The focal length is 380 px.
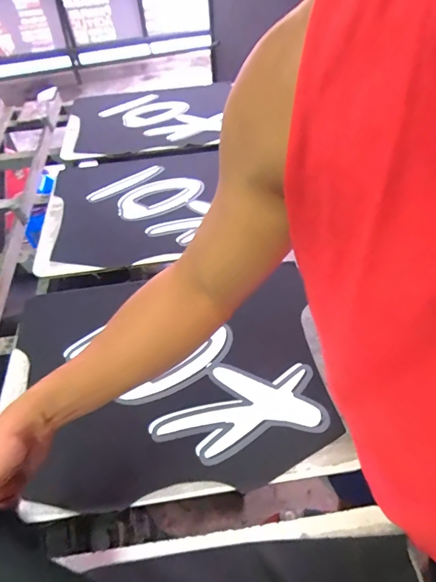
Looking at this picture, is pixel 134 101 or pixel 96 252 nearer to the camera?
pixel 96 252

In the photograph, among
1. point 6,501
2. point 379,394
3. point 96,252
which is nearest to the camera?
point 379,394

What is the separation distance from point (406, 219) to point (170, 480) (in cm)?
47.5

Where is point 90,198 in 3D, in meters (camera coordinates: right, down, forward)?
(-0.319, -0.232, 0.958)

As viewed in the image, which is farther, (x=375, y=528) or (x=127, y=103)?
(x=127, y=103)

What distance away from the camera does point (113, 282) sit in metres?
0.79

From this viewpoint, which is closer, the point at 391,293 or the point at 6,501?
the point at 391,293

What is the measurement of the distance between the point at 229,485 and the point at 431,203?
0.46m

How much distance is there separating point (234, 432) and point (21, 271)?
0.62 meters

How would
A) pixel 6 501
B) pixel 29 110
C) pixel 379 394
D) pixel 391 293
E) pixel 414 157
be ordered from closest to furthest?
pixel 414 157 → pixel 391 293 → pixel 379 394 → pixel 6 501 → pixel 29 110

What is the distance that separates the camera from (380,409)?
1.209ft

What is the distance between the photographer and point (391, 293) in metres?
0.25

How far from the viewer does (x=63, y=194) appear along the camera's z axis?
0.99 m

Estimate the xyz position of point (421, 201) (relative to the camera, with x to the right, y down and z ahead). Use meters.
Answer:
(0.109, -0.048, 0.206)

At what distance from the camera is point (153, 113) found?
128.2 centimetres

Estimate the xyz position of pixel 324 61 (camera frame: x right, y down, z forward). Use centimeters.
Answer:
(5.9, -12.8, 21.4)

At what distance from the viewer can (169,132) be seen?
1.17 metres

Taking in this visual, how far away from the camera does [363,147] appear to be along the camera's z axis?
21.3 centimetres

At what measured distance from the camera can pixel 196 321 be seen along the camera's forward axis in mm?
420

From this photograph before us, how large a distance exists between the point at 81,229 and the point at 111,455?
1.760ft

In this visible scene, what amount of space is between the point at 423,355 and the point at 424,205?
0.12 m

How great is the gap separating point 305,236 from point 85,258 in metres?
0.66

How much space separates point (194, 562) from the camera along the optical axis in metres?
0.48
